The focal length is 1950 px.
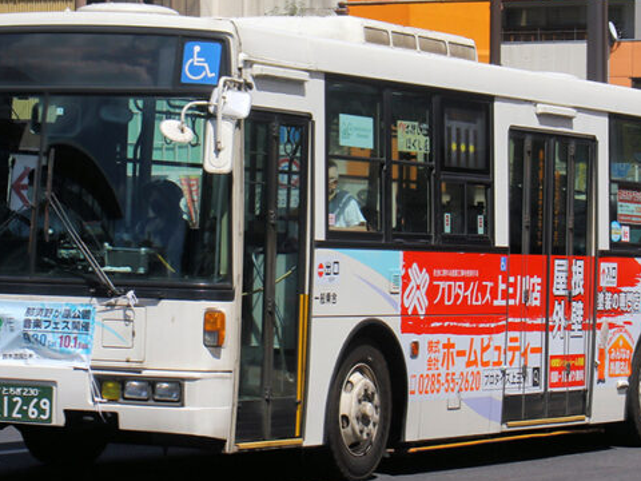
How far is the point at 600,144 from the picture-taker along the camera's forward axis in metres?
15.8

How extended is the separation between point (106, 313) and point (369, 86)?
260 centimetres

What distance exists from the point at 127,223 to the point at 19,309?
849mm

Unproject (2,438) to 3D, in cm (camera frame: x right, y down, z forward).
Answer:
(-261, 162, 1605)

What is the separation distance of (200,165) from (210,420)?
1.47 metres

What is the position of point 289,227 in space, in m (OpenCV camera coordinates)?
(-0.19, -0.08, 12.03)

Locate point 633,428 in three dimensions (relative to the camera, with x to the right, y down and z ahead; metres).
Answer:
(2.65, 1.58, 16.63)

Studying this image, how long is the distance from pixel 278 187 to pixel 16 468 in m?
3.10

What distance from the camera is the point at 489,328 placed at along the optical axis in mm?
14330

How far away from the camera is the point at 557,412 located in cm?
1529

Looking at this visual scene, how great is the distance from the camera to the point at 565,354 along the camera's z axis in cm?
1540

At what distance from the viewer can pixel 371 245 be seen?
42.1 feet

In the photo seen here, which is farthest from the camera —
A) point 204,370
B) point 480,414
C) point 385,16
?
point 385,16

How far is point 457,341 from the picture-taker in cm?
1388

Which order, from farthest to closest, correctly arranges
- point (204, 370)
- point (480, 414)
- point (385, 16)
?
point (385, 16) → point (480, 414) → point (204, 370)

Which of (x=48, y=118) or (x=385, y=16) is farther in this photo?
(x=385, y=16)

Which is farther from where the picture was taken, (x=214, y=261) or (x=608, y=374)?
(x=608, y=374)

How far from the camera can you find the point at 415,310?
13.3m

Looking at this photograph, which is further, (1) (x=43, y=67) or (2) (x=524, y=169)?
(2) (x=524, y=169)

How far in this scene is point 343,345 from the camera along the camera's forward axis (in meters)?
12.6

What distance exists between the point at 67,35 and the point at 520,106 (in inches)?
167

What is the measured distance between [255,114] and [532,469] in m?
4.14

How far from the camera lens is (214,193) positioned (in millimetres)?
11305
